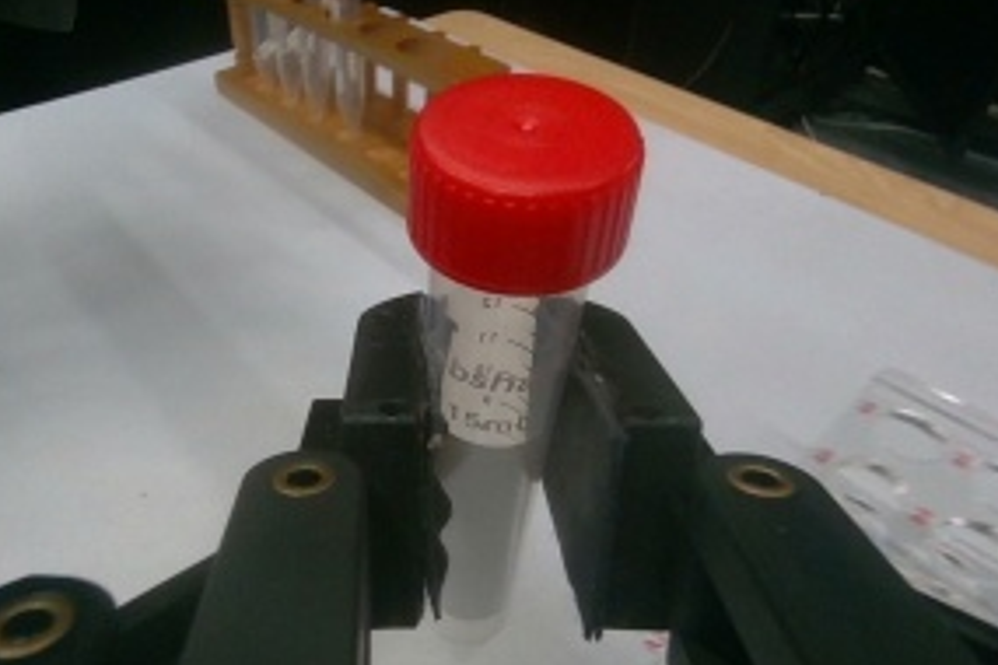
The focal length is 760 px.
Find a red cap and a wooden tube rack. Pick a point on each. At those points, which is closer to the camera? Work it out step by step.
Red cap: pixel (530, 148), depth ≈ 6.0 cm
Wooden tube rack: pixel (411, 54), depth ≈ 37.1 cm
Depths: 6.0 < 37.1
Closer to the camera: red cap
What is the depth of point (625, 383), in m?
0.081
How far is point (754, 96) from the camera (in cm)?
157.8
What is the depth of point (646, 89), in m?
0.571
